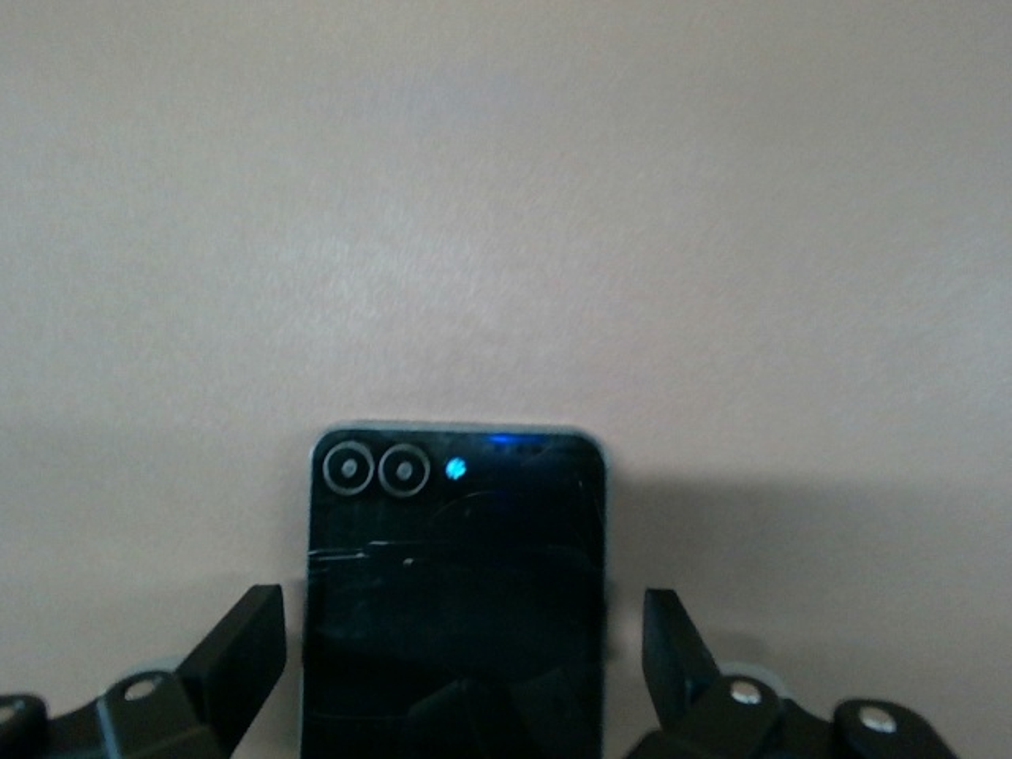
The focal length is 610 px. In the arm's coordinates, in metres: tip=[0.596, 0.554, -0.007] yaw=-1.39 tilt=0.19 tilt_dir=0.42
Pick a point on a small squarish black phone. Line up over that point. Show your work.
Small squarish black phone: at (454, 593)
Going straight down, the gripper lands at: (469, 604)
Gap right in the picture ≈ -0.002 m
Gap up in the picture ≈ 0.006 m
Picture right, in the arm's axes = (cos(yaw), sin(yaw)) = (cos(-1.39), sin(-1.39)) = (0.180, -0.984)
Picture up, in the arm's axes = (-sin(yaw), cos(yaw)) = (0.984, 0.180)
Move = gap right · picture right + gap up · picture up = -0.002 · (0.180, -0.984) + 0.006 · (0.984, 0.180) = (0.006, 0.003) m
Goal = tip + move = (0.596, 0.554) + (0.006, 0.003) = (0.602, 0.557) m
Distance to move = √(0.006² + 0.003²) = 0.007 m
Already lined up (within 0.02 m)? 0.007 < 0.02, so yes
